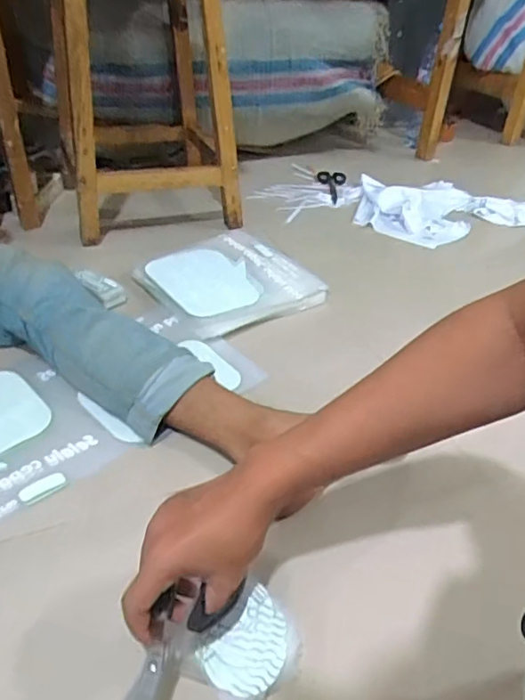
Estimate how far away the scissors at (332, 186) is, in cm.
135.2
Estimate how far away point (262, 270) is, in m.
0.94
